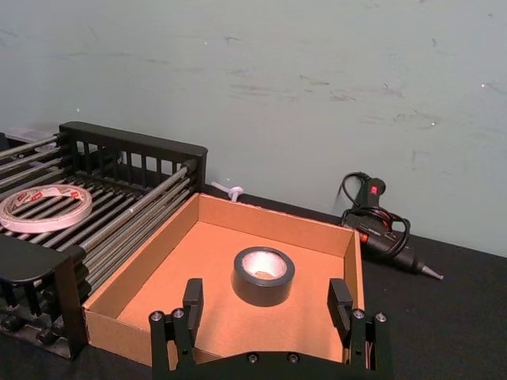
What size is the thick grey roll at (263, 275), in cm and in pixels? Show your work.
Real size ≈ 6.1 cm
Edge pixels: (261, 306), (266, 247)
Size in the image = √((266 − 261)² + (306 − 247)²) = 59 px
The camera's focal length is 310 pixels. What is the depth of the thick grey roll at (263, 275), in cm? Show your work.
Distance from the camera = focal length × real size ÷ size in the image = 310 × 6.1 ÷ 59 = 32.1 cm
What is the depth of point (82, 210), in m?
0.355
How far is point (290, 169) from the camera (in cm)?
46.8
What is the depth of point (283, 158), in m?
0.464
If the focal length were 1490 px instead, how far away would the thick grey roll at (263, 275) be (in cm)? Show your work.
Distance from the camera = focal length × real size ÷ size in the image = 1490 × 6.1 ÷ 59 = 154.1 cm
